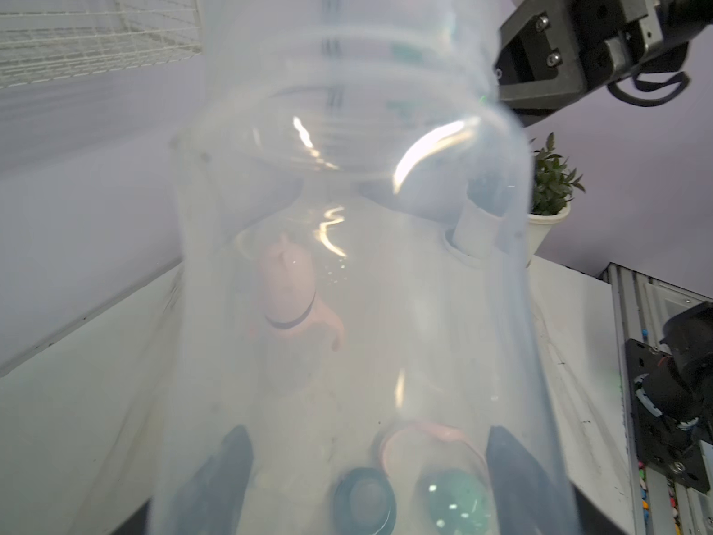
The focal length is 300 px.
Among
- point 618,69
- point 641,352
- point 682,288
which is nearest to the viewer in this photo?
point 618,69

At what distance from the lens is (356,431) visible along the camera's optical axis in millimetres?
222

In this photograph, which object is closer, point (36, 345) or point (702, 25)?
point (702, 25)

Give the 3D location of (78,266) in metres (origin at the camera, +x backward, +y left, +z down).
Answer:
(-0.451, 0.391, -0.001)

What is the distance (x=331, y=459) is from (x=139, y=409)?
0.29m

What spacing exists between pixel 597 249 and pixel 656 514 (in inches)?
18.82

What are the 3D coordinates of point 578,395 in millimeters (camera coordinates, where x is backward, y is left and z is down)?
(-419, -318, 171)

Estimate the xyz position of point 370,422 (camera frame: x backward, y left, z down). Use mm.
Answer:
(-224, -11, 107)

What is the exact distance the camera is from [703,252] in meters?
0.55

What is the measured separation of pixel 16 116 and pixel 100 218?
13.8 cm

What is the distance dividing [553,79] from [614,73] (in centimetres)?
3.1

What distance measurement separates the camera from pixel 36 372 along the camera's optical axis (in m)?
0.40

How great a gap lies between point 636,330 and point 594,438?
0.813 ft

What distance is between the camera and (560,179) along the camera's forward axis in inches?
19.70

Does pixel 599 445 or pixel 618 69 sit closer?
pixel 618 69

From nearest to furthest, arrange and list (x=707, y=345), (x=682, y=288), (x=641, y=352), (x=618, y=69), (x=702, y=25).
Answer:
(x=618, y=69), (x=702, y=25), (x=707, y=345), (x=641, y=352), (x=682, y=288)

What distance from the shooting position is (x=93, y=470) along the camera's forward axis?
1.090 feet

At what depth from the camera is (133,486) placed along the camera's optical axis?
0.32 metres

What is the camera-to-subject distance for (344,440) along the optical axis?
219mm

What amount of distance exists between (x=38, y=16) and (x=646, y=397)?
2.724 ft

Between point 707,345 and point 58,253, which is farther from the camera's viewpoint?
point 58,253

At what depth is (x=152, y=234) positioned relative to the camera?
1.729 feet

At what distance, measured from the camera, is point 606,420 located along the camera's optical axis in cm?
39.5
